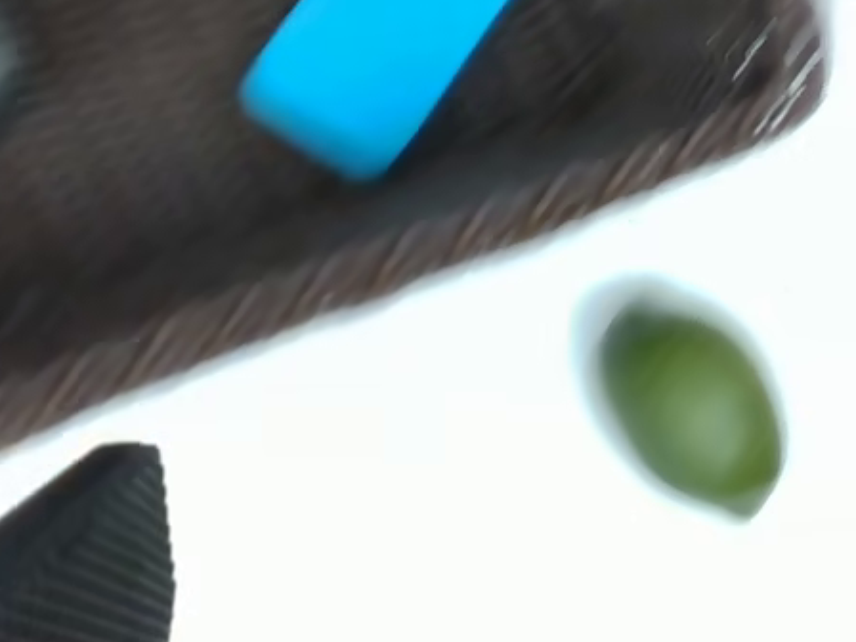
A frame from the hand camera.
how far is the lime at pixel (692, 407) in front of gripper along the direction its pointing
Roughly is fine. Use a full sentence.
Ignoring sideways offset, the lime at pixel (692, 407) is ahead of the fingertips along the tool axis by 19 centimeters.
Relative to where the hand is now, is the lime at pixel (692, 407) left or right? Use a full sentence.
For alignment with the lime at pixel (692, 407), the direction of travel is right.
